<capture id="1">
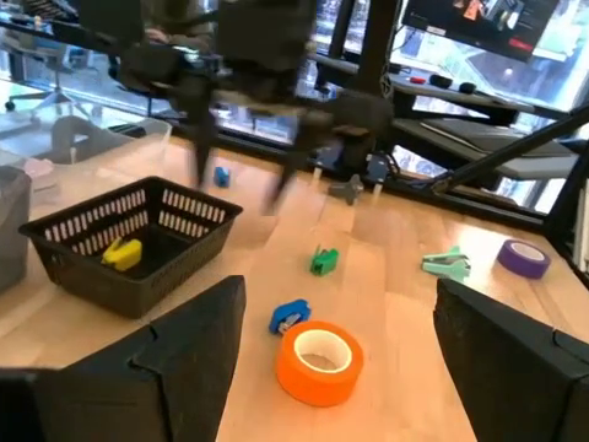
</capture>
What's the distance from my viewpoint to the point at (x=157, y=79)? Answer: 297 millimeters
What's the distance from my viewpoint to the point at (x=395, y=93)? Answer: 1004 millimeters
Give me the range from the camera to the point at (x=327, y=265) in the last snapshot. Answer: 427 millimeters
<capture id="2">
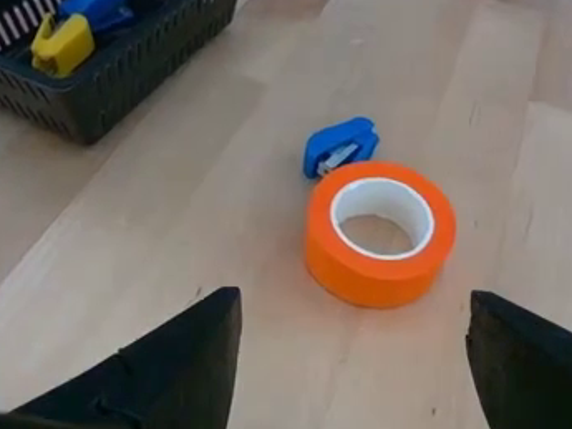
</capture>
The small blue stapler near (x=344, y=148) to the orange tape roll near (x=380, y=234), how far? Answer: 45 millimeters
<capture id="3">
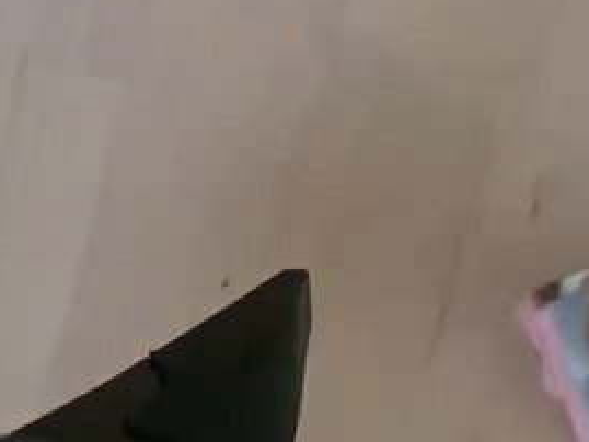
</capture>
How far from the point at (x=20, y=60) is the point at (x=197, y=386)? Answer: 145 millimeters
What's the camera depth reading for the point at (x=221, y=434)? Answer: 71 millimeters
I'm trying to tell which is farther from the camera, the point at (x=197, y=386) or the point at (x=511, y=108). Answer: the point at (x=511, y=108)
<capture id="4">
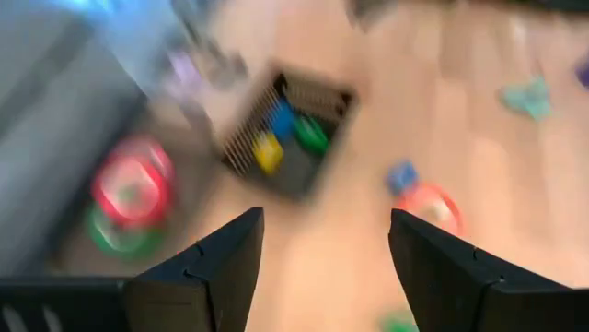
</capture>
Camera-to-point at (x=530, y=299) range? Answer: 48 millimeters
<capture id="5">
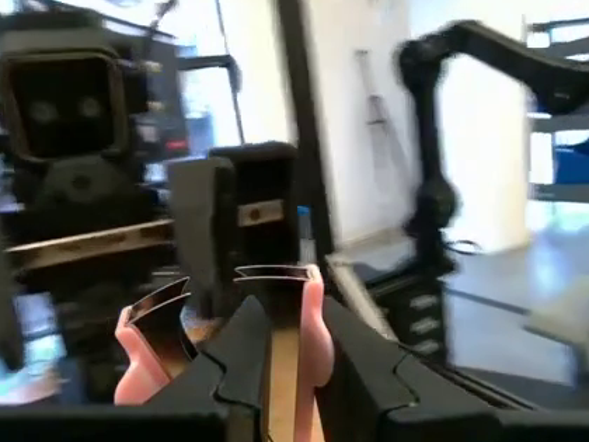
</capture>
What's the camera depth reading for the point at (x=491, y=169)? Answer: 3454 millimeters
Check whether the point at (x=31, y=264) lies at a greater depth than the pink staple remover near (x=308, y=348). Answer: yes
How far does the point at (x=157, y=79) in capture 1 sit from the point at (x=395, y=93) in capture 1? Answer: 822 millimeters
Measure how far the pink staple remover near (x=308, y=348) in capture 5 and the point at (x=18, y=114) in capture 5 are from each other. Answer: 154 millimeters
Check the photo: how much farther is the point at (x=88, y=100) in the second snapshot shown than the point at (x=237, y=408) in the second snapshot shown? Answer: 39 millimeters
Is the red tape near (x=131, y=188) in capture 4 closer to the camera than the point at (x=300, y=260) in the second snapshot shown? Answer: no
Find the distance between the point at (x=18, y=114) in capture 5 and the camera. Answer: 170 millimeters
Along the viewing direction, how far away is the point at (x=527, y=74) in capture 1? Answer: 2924 millimeters
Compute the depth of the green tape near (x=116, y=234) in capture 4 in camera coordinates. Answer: 297 millimeters
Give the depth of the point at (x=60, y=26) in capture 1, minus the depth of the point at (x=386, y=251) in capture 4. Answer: 1600 millimeters
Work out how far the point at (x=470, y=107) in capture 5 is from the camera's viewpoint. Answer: 3371 millimeters
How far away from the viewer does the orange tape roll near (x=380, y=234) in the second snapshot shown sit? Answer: 245 millimeters
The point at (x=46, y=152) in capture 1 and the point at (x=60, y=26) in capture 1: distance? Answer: 1849 millimeters
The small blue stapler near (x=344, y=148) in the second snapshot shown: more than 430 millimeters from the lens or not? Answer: no
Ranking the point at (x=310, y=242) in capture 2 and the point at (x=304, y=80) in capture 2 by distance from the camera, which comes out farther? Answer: the point at (x=304, y=80) in capture 2
